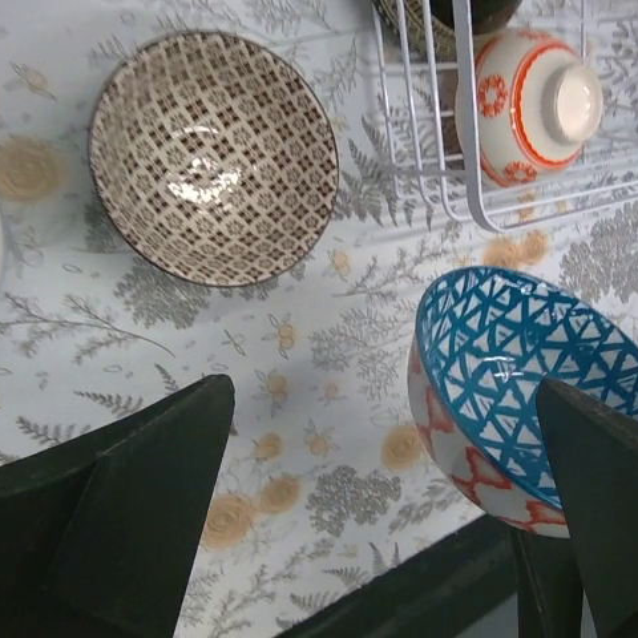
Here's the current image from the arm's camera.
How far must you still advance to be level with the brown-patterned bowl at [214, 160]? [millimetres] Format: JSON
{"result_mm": 174}

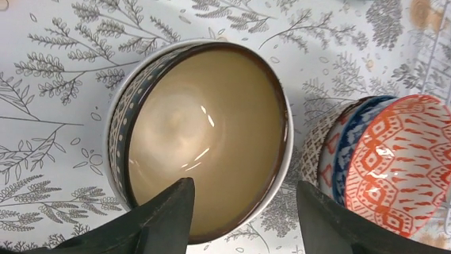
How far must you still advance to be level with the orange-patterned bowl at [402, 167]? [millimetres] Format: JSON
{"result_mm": 84}

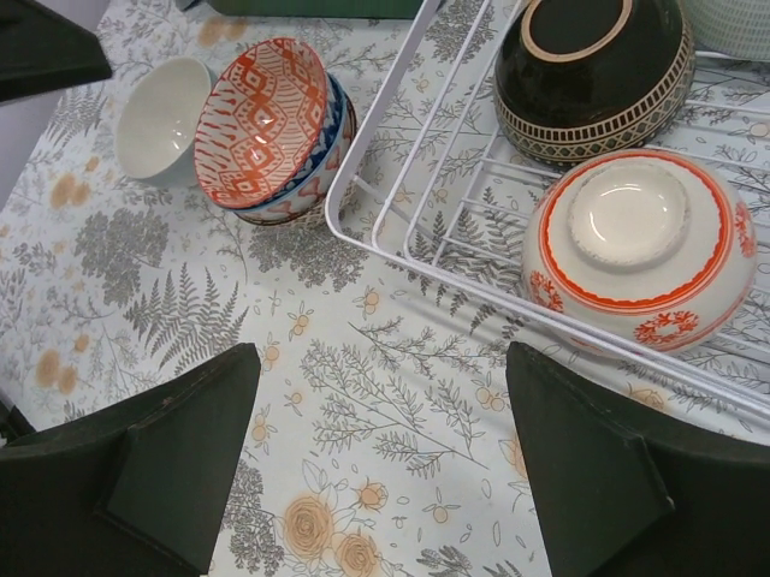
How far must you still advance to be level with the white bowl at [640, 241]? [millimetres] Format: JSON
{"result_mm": 65}

